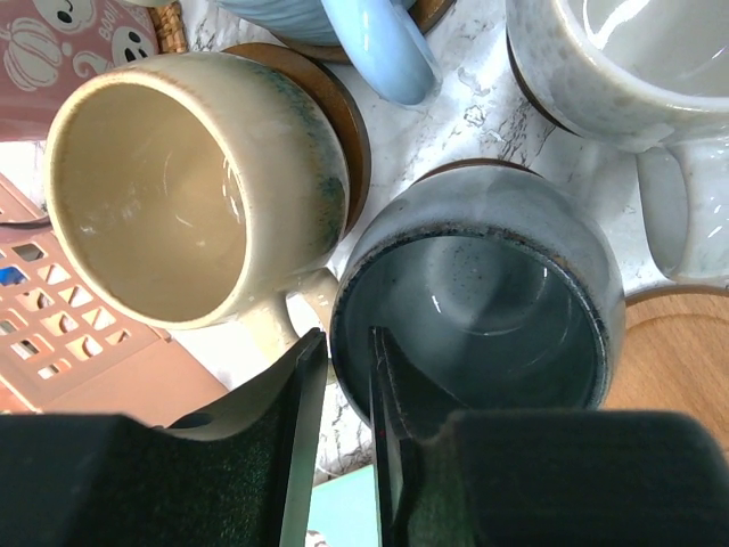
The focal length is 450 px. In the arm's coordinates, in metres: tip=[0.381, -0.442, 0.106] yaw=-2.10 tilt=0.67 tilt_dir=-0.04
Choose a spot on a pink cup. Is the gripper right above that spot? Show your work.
Pink cup: at (57, 42)
Spot straight below the gripper: (347, 335)
Offset right in the image ≈ -0.125 m
Offset up in the image ≈ 0.099 m
Image right, in the arm's axes = (cos(yaw), sin(yaw)) = (cos(-2.10), sin(-2.10)) = (-0.505, -0.863)
Image up, in the arm's axes = (-sin(yaw), cos(yaw)) = (0.863, -0.505)
Move = offset right × image right + offset up × image up = -0.125 × (-0.505, -0.863) + 0.099 × (0.863, -0.505) = (0.149, 0.058) m
Target = tip + move = (0.381, -0.442) + (0.149, 0.058) = (0.530, -0.384) m
Length of the move = √(0.149² + 0.058²) = 0.160 m
Lined up (within 0.02 m)? 0.160 ≥ 0.02, so no
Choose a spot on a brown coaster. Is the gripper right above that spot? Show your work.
Brown coaster: at (330, 94)
Spot straight below the gripper: (347, 335)
Offset right in the image ≈ -0.035 m
Offset up in the image ≈ 0.082 m
Image right, in the arm's axes = (cos(yaw), sin(yaw)) = (cos(-2.10), sin(-2.10)) = (-0.505, -0.863)
Image up, in the arm's axes = (-sin(yaw), cos(yaw)) = (0.863, -0.505)
Move = offset right × image right + offset up × image up = -0.035 × (-0.505, -0.863) + 0.082 × (0.863, -0.505) = (0.088, -0.011) m
Target = tip + move = (0.381, -0.442) + (0.088, -0.011) = (0.469, -0.453) m
Length of the move = √(0.088² + (-0.011)²) = 0.089 m
Lined up (within 0.02 m)? 0.089 ≥ 0.02, so no
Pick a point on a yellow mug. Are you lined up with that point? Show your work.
Yellow mug: at (198, 182)
Spot straight below the gripper: (347, 335)
Offset right in the image ≈ -0.094 m
Offset up in the image ≈ 0.044 m
Image right, in the arm's axes = (cos(yaw), sin(yaw)) = (cos(-2.10), sin(-2.10)) = (-0.505, -0.863)
Image up, in the arm's axes = (-sin(yaw), cos(yaw)) = (0.863, -0.505)
Move = offset right × image right + offset up × image up = -0.094 × (-0.505, -0.863) + 0.044 × (0.863, -0.505) = (0.085, 0.059) m
Target = tip + move = (0.381, -0.442) + (0.085, 0.059) = (0.466, -0.383) m
Length of the move = √(0.085² + 0.059²) = 0.103 m
Lined up (within 0.02 m)? 0.103 ≥ 0.02, so no
